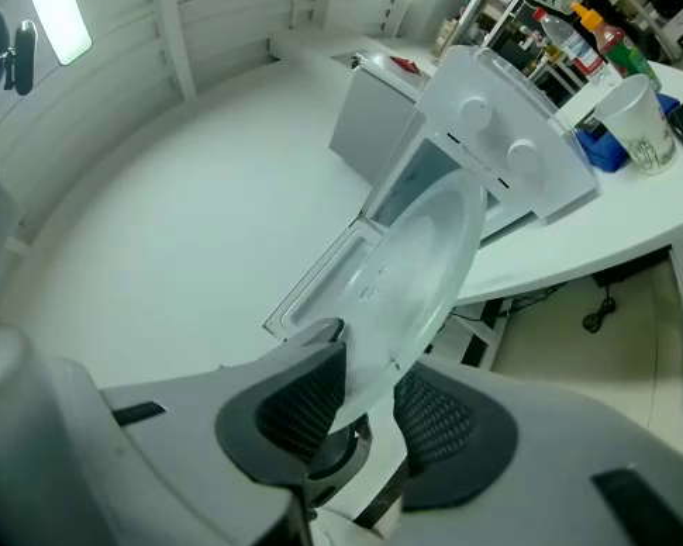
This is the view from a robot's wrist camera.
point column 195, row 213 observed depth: 40.5 in
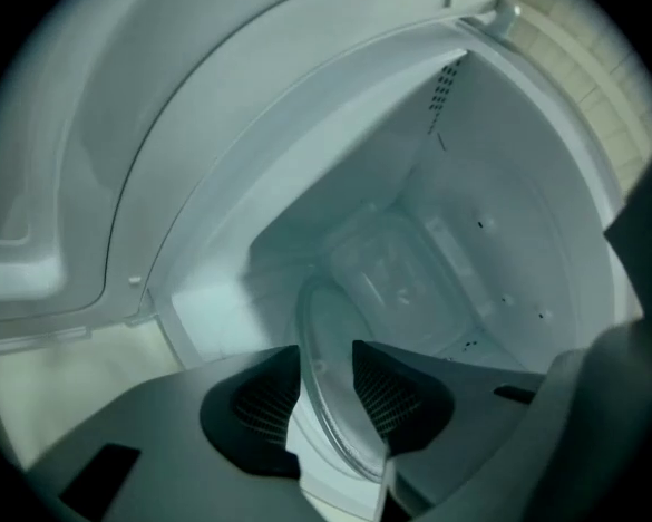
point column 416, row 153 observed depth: 4.8 in
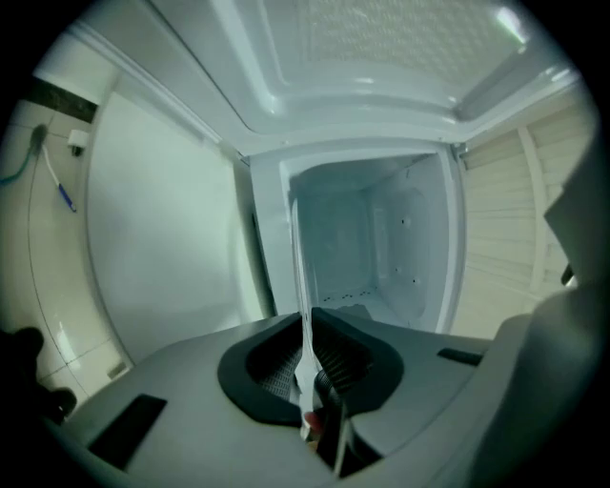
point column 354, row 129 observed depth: 3.8 in
